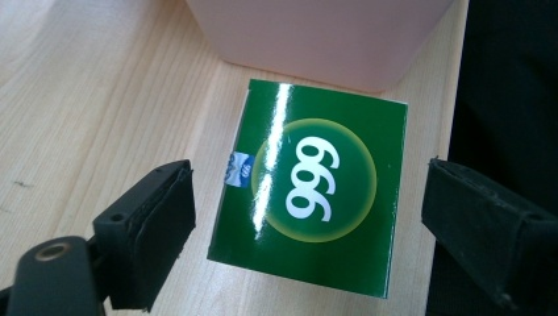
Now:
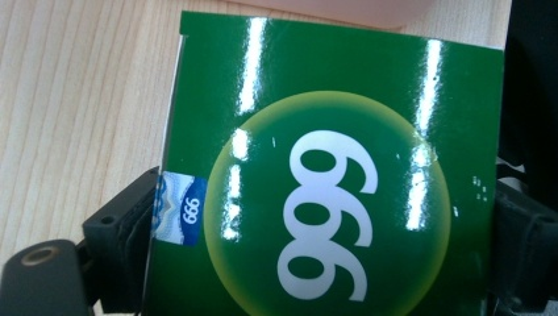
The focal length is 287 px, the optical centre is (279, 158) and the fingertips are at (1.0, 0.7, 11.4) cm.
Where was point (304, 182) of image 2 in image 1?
[302, 160]
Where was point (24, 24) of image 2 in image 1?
[140, 79]
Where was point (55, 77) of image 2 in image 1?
[153, 111]
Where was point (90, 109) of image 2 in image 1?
[172, 132]
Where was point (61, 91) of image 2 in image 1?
[155, 120]
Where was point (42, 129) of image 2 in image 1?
[140, 143]
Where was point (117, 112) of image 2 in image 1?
[189, 135]
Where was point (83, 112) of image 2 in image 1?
[167, 134]
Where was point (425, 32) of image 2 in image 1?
[398, 96]
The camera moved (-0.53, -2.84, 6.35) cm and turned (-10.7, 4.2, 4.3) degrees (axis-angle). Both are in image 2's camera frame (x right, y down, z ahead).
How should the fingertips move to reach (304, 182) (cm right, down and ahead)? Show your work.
Same point in image 1: (302, 160)
Lens distortion: small
Corrected for the turn = (302, 160) rotated by (10.7, -4.2, -4.3) degrees = (279, 105)
Parallax in y = 105 - 182 = -77 px
Pixels from centre = 105 - 158 = -53 px
Depth = (focal length · move down - pixels from centre · move ahead) / parallax = (287 · (-2.84) - (-53) · 6.35) / (-77) = (-815.08 - (-336.55)) / (-77) = -478.53 / (-77) = 6.2 cm
Right of the camera = (x - centre x) · depth / focal length = (304 - 279) · 6.2 / 287 = 0.5 cm
Down from the camera = (y - centre y) · depth / focal length = (182 - 158) · 6.2 / 287 = 0.5 cm
From the fingertips = (right, down, depth) - fingertips = (0.5, 0.5, 6.2) - (1.0, 0.7, 11.4) = (-0.5, -0.2, -5.2) cm
If I closed now, would that point be between the fingertips? maybe
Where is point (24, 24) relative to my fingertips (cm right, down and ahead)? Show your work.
Same point in image 1: (140, 79)
Lens distortion: small
Corrected for the turn = (140, 79) rotated by (10.7, -4.2, -4.3) degrees = (93, 26)
Parallax in x = 93 - 24 = 69 px
Pixels from centre = 93 - 279 = -186 px
Depth = (focal length · move right - pixels from centre · move ahead) / parallax = (287 · (-0.53) - (-186) · 6.35) / 69 = (-152.11 - (-1181.1)) / 69 = 1028.99 / 69 = 14.9 cm
Right of the camera ≈ -13.4 cm
Down from the camera ≈ -7.0 cm
From the fingertips = (right, down, depth) - fingertips = (-13.4, -7.0, 14.9) - (1.0, 0.7, 11.4) = (-14.4, -7.7, 3.5) cm
If I closed now, would that point be between the fingertips? no
